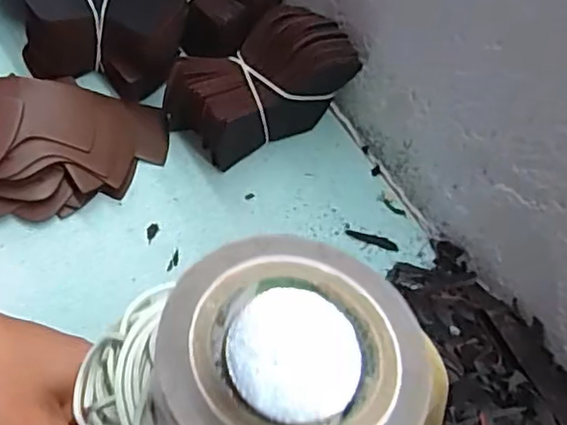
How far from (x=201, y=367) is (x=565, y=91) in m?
0.357

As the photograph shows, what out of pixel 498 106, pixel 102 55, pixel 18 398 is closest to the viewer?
pixel 18 398

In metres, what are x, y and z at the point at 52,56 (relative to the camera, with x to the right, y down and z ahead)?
(-0.232, -0.156, 0.607)

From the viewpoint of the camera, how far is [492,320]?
0.521 m

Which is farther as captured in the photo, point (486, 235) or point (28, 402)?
point (486, 235)

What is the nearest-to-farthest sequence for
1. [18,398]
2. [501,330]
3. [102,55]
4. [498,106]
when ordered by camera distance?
[18,398] < [498,106] < [501,330] < [102,55]

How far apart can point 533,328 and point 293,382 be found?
0.465m

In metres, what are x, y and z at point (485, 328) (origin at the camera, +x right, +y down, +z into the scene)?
(0.159, 0.095, 0.524)

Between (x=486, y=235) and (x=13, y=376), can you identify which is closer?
(x=13, y=376)

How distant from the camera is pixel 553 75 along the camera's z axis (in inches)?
15.97

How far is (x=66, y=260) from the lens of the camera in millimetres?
512

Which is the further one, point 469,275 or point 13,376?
point 469,275

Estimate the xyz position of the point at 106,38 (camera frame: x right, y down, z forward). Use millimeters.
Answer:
(-162, -158, 558)

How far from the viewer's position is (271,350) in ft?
0.344

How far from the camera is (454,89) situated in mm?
487

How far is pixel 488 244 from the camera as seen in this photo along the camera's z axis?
20.93 inches

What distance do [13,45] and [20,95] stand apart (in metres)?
0.110

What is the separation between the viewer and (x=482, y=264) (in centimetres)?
54.3

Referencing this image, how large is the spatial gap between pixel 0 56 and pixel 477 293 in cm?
50.5

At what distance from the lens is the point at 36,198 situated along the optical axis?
1.676 feet

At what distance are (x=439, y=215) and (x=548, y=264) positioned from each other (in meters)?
0.105

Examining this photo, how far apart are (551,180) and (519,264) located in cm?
9.0

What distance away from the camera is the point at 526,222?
0.484 metres
